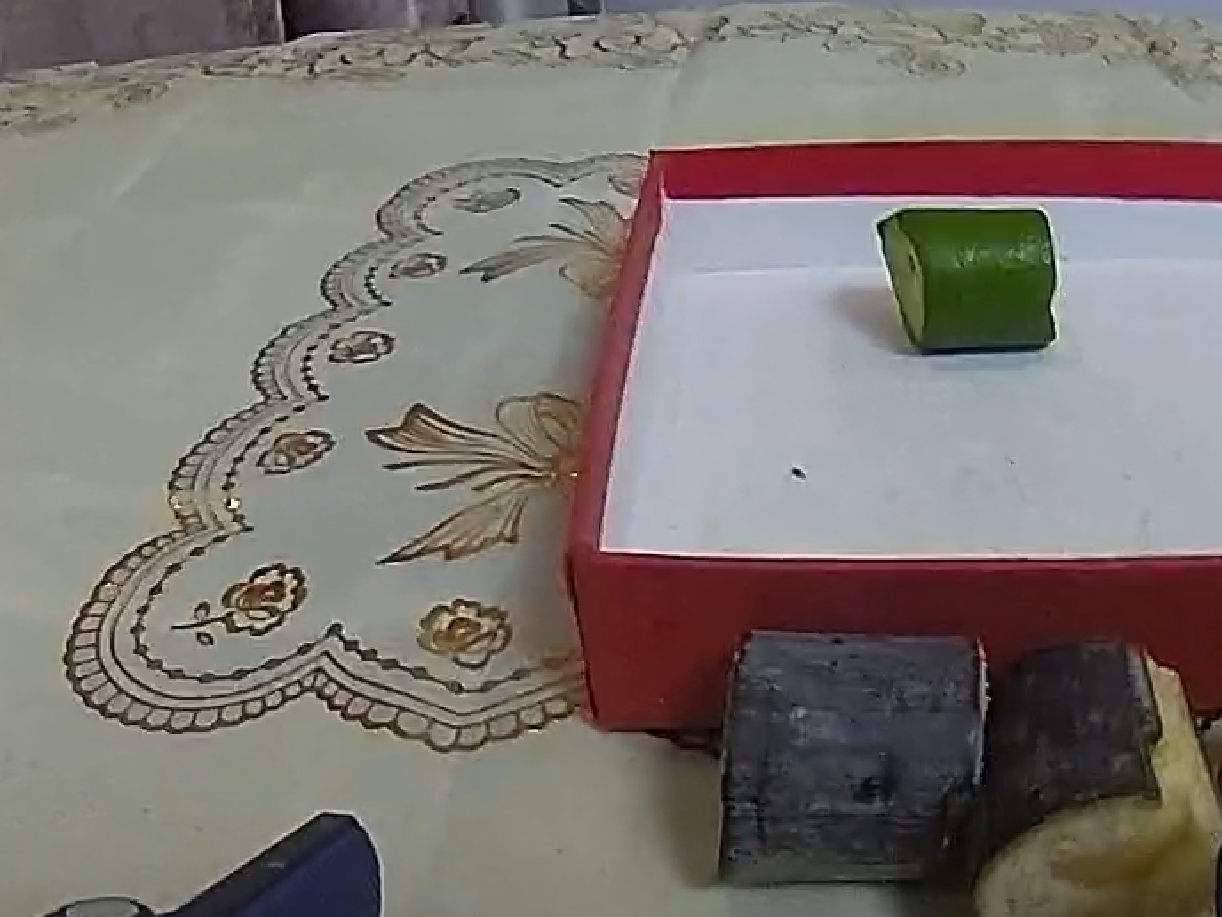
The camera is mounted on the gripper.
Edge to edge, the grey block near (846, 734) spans 3 centimetres.
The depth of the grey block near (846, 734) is 17 centimetres.
